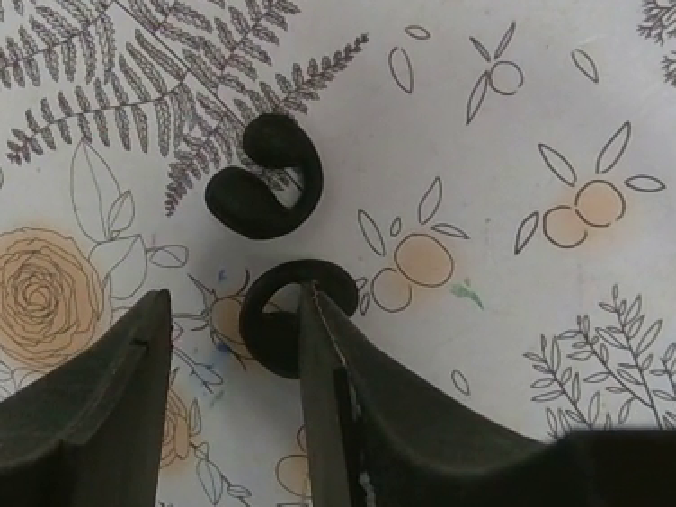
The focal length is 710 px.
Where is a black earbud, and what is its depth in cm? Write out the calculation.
Position in the image: (274, 141)
Opposite edges: (237, 231), (304, 133)
Size in pixels = sqrt((304 - 237)**2 + (231 - 133)**2) = 119 px
True size ~ 2.5 cm
Depth = focal length * true size / size in pixels = 710 * 2.5 / 119 = 14.9 cm
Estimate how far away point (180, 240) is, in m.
0.17
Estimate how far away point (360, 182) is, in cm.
15.5
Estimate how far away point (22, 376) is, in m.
0.19
